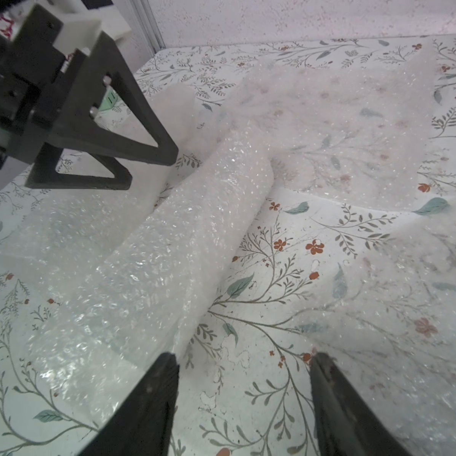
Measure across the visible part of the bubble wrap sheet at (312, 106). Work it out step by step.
Physical span ≈ 31.4 cm
Opposite edges: (236, 89), (429, 132)
Span in pixels = √((429 - 236)² + (132 - 89)²) = 198 px
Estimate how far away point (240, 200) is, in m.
0.244
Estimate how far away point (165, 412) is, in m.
0.084
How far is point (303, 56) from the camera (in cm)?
48.8
